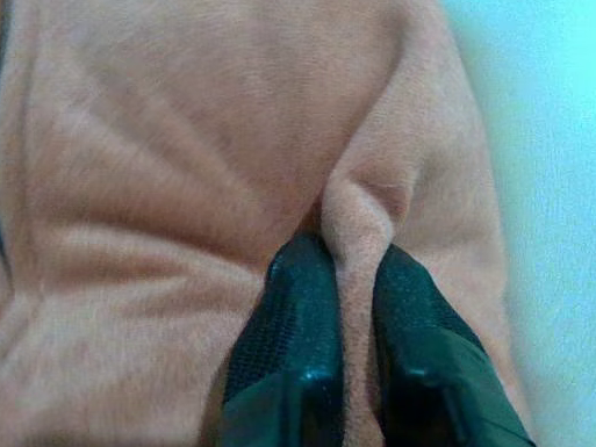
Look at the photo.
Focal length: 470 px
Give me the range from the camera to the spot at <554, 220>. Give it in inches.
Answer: 6.3 in.
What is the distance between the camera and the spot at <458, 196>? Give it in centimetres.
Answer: 10.5 cm.
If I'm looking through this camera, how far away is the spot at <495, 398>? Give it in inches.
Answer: 2.3 in.
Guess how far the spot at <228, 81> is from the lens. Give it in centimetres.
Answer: 10.3 cm.
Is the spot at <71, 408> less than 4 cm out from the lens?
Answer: No.
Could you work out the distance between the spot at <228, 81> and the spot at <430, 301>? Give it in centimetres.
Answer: 6.4 cm.
